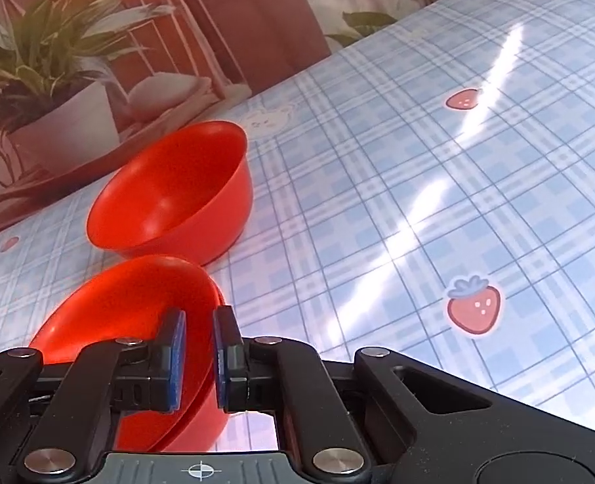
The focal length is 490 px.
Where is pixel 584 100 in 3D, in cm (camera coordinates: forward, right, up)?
(25.4, 18.0, 7.9)

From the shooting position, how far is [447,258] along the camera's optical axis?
0.23 m

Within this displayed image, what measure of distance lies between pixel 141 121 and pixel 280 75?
0.18 metres

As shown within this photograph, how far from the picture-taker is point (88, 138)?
21.41 inches

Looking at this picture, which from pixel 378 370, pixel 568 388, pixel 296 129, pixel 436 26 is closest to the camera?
pixel 378 370

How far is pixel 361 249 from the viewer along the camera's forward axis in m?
0.26

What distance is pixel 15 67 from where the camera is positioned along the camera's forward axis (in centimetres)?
46.8

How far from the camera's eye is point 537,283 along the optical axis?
0.642ft

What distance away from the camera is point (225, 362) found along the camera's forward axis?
99 mm

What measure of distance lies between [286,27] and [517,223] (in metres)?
0.41

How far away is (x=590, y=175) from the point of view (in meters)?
0.22

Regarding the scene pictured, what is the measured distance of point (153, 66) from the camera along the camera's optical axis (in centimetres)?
52.2

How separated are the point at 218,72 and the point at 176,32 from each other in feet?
0.23

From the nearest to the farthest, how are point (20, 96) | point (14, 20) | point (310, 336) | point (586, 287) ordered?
point (586, 287)
point (310, 336)
point (14, 20)
point (20, 96)

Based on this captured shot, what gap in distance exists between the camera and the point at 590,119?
0.794 feet

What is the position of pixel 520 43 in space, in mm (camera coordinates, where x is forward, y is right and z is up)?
(321, 175, 142)

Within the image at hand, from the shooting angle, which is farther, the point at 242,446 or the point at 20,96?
the point at 20,96

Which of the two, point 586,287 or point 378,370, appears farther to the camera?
point 586,287

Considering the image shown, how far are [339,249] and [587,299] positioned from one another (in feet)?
0.43

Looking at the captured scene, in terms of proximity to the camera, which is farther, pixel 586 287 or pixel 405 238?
pixel 405 238

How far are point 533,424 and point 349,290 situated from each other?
17.2 centimetres

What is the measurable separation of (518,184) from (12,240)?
1.530ft

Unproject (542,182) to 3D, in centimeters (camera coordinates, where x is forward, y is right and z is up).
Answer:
(23.1, 12.9, 2.7)
